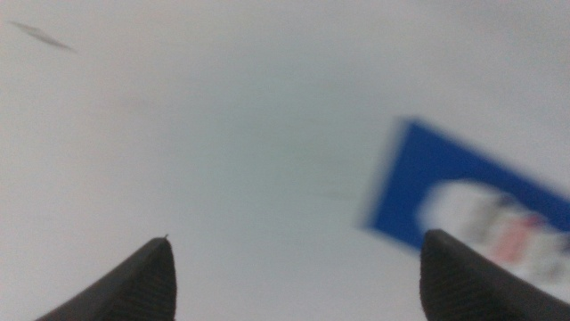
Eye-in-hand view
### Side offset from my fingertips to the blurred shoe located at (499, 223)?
Looks like 16.0 centimetres right.

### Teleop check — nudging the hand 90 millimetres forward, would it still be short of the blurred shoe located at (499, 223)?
Yes.

